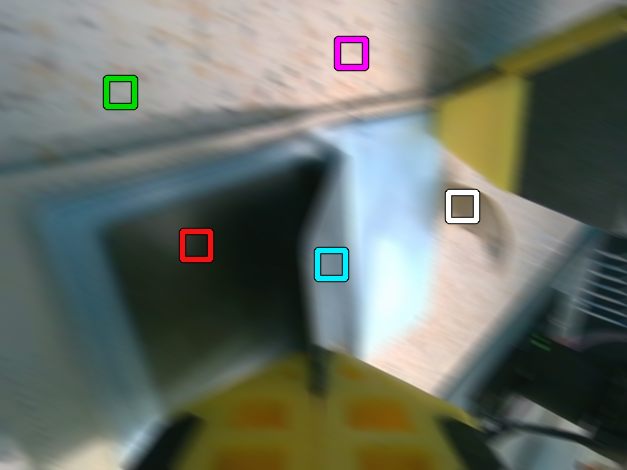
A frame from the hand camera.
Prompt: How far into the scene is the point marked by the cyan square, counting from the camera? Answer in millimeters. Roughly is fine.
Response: The depth is 114mm.

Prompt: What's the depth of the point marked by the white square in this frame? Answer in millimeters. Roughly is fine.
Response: Around 168mm.

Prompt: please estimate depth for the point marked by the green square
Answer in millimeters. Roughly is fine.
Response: Around 72mm.

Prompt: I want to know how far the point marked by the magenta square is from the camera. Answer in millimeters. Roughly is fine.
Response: The depth is 110mm.

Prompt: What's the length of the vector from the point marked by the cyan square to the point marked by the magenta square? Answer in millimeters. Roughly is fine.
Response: My estimate is 62mm.

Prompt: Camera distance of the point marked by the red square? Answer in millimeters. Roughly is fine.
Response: 93mm.

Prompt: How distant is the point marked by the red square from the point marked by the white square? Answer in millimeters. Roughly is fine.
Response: Just about 121mm.

